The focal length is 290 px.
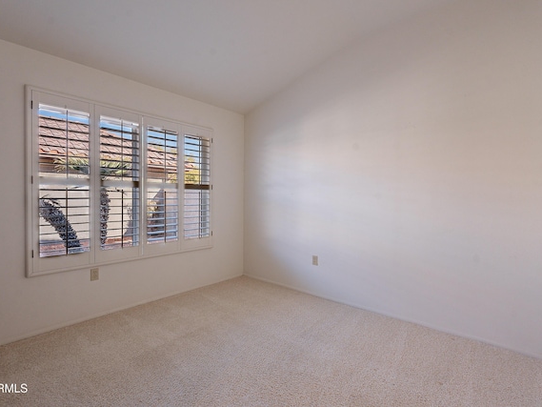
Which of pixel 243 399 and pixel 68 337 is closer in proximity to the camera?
pixel 243 399

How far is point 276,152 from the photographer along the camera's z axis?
3.96m

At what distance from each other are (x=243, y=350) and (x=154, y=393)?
726 millimetres

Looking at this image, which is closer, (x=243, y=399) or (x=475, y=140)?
(x=243, y=399)

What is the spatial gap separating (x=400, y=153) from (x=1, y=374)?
145 inches

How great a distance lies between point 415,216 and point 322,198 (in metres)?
1.04

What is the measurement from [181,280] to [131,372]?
1.61 metres

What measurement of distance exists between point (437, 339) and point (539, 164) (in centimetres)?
165

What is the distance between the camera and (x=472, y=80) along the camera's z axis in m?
2.60

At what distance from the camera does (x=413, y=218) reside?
2913 millimetres

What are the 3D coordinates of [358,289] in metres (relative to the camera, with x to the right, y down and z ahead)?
(0.97, 0.96, 3.27)

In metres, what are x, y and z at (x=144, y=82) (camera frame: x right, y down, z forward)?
(-1.36, -1.30, 3.10)

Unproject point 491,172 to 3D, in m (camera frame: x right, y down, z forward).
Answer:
(1.88, -0.26, 2.53)

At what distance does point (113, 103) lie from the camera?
2887mm

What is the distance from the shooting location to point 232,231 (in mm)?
4245

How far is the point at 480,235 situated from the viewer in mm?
2586

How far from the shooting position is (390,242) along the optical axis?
305 cm

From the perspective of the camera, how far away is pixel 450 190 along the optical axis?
2718 millimetres

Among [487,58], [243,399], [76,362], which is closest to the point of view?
[243,399]

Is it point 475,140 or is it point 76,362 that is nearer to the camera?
point 76,362

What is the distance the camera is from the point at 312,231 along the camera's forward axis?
11.9 ft

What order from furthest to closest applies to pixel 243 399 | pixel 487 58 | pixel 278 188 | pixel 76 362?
pixel 278 188 > pixel 487 58 > pixel 76 362 > pixel 243 399

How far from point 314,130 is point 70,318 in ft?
10.6
